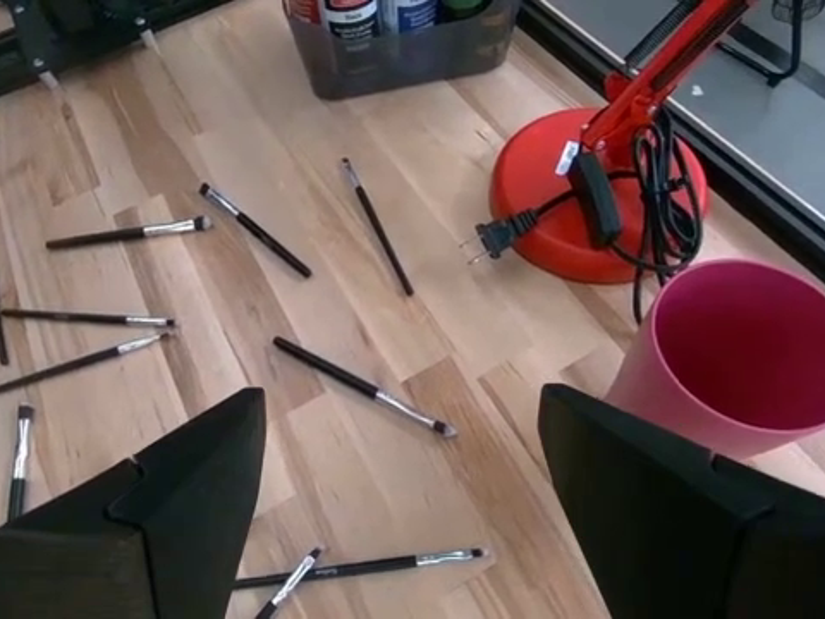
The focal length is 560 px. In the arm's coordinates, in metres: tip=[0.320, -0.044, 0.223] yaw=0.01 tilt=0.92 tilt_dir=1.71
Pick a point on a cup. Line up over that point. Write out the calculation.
Cup: pixel (745, 370)
Where the gripper would land: (449, 563)
Gap right in the picture ~ 0.149 m
Gap up in the picture ~ 0.074 m
Picture right, in the arm's axes = (cos(yaw), sin(yaw)) = (cos(0.01), sin(0.01)) = (1.000, 0.010)
Picture up, in the arm's axes = (-sin(yaw), cos(yaw)) = (-0.010, 1.000)
Move = gap right * picture right + gap up * picture up = 0.149 * (1.000, 0.010) + 0.074 * (-0.010, 1.000) = (0.148, 0.075) m
New position = tip + move = (0.320, -0.044) + (0.148, 0.075) = (0.468, 0.031) m
Distance to move = sqrt(0.148**2 + 0.075**2) = 0.166 m
Lined up before the move (within 0.02 m)? 0.166 >= 0.02, so no
